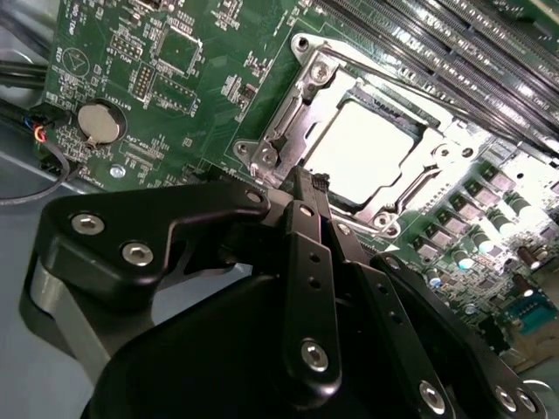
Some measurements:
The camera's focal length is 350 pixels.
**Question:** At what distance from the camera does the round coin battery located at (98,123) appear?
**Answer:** About 164 mm from the camera.

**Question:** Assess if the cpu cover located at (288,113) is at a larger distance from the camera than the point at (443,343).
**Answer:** yes

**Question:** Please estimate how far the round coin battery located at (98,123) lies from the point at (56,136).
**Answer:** Close to 31 mm.

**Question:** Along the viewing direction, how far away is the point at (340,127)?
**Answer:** That's 156 mm.

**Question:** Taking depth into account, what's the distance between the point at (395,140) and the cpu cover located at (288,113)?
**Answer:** Around 50 mm, point to point.

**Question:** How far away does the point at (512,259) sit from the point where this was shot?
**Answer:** About 199 mm.

